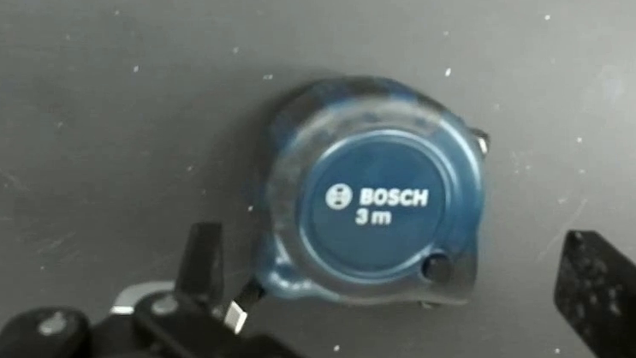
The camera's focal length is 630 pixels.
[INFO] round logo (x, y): [338, 196]
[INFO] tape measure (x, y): [377, 203]
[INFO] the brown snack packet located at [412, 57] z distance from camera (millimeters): Brown snack packet not visible
